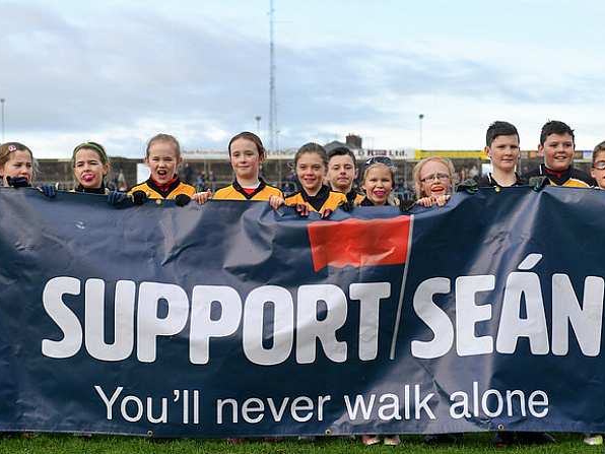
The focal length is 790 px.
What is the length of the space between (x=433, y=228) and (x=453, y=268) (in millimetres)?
273

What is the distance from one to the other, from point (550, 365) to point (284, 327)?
5.28 feet

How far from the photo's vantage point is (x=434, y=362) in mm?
4746

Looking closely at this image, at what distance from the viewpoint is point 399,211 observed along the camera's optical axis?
4893 millimetres

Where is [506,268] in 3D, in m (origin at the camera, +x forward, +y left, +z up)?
(4.77, -1.23, -0.25)

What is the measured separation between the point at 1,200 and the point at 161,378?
59.4 inches

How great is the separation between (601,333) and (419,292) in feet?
3.66

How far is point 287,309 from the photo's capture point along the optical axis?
4807 millimetres

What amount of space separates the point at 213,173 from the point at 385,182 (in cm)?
5103

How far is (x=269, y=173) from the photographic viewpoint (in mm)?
55951

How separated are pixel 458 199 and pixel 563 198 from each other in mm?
641

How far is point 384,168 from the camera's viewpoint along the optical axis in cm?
601

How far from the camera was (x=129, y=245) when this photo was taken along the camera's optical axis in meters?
4.95

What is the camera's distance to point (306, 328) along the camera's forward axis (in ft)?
15.7

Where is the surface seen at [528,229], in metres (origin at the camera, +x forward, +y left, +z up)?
(4.80, -1.38, -0.01)

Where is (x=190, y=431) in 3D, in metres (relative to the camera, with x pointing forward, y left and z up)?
(4.75, 0.67, -1.22)

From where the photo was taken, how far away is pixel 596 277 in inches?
188

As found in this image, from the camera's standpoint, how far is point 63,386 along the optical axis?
190 inches
